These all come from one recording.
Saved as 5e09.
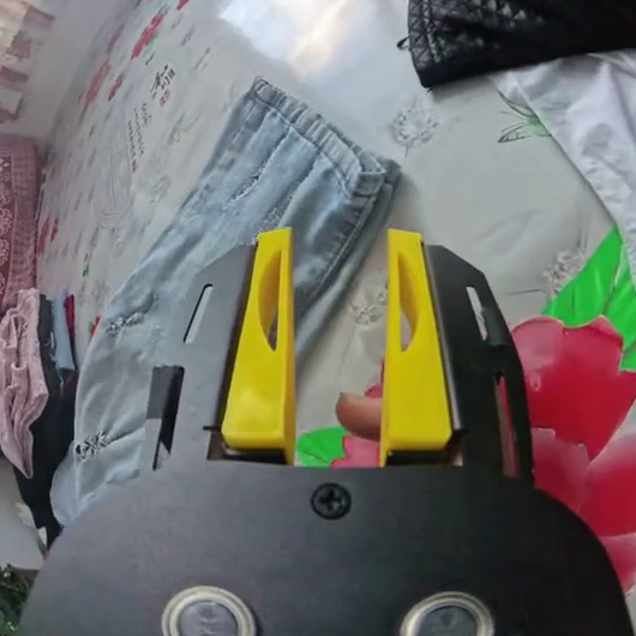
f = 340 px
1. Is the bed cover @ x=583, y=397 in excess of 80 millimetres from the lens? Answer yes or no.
yes
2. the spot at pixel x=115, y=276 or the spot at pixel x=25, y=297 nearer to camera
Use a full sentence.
Measured from the camera, the closer of the spot at pixel x=115, y=276 and the spot at pixel x=25, y=297 is the spot at pixel x=115, y=276.
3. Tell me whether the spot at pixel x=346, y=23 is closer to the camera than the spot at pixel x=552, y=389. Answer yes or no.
no
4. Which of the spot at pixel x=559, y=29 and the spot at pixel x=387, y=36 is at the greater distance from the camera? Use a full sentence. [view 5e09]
Between the spot at pixel x=559, y=29 and the spot at pixel x=387, y=36, the more distant from the lens is the spot at pixel x=387, y=36.
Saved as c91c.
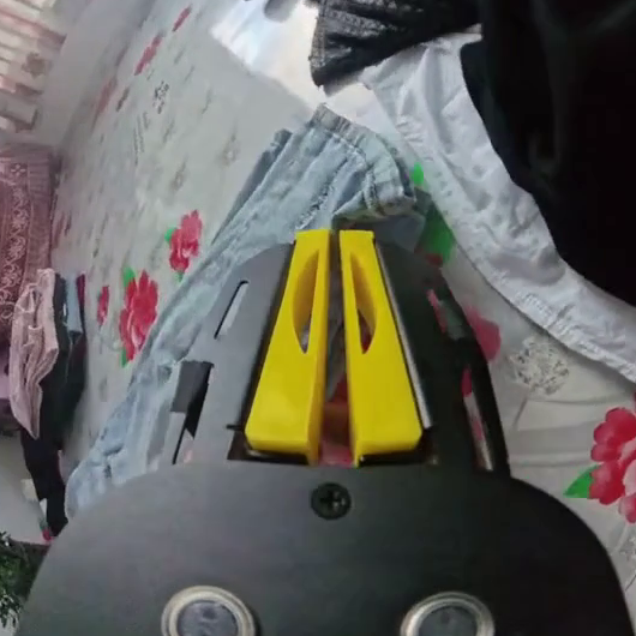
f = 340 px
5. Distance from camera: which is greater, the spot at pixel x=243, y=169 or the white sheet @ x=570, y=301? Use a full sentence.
Looking at the spot at pixel x=243, y=169 and the white sheet @ x=570, y=301, the one further back is the spot at pixel x=243, y=169.
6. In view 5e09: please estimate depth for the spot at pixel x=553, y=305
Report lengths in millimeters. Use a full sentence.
Along the camera's viewing axis, the spot at pixel x=553, y=305 is 172 millimetres out.
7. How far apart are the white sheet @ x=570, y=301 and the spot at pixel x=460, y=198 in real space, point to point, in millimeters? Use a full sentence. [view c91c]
A straight line from the white sheet @ x=570, y=301 to the spot at pixel x=460, y=198 would be 104 millimetres long.
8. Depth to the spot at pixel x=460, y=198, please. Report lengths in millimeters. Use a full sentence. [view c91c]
Looking through the camera, the spot at pixel x=460, y=198 is about 219 millimetres away.
